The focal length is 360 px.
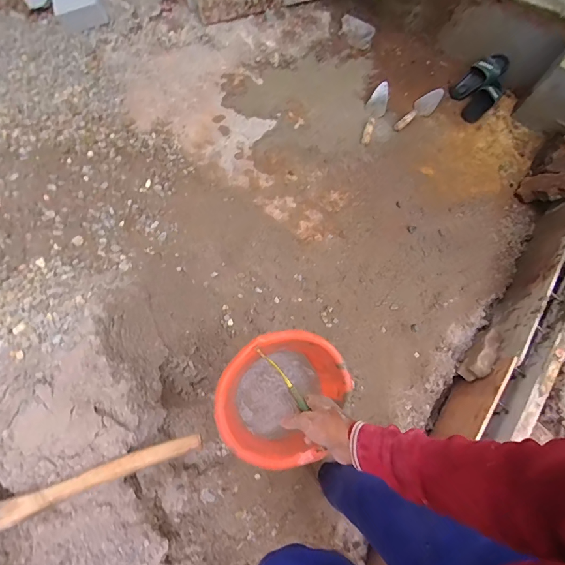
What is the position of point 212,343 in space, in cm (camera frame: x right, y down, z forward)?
(-23.7, 20.6, 123.2)

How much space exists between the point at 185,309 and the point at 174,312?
3.9cm

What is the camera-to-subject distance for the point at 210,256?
132.9 cm

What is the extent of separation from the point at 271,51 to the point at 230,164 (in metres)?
0.630

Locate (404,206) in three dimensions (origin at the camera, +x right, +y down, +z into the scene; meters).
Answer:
(0.514, -0.320, 1.532)

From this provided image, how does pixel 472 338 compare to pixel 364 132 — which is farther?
pixel 364 132

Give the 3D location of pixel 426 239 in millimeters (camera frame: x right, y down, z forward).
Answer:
(585, -176, 1481)

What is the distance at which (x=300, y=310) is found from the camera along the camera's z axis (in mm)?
1360

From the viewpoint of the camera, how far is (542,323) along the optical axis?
1349mm

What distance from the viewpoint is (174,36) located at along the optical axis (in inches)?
65.87

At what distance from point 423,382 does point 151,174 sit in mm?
1263

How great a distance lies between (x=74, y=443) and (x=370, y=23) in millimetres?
2073

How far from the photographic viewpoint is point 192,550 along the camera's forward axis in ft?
3.118

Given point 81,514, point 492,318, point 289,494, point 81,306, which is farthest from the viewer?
point 492,318

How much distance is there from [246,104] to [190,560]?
1.665 m

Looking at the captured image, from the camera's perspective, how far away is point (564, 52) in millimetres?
1433

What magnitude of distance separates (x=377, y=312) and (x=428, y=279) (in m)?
0.256

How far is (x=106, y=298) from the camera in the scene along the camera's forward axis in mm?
1010

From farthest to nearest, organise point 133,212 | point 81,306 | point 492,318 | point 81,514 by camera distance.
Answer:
point 492,318 > point 133,212 > point 81,306 > point 81,514

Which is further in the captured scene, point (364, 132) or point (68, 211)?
point (364, 132)

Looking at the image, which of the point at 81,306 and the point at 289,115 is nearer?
the point at 81,306

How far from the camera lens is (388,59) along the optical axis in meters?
1.789

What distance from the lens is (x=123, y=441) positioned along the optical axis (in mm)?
839
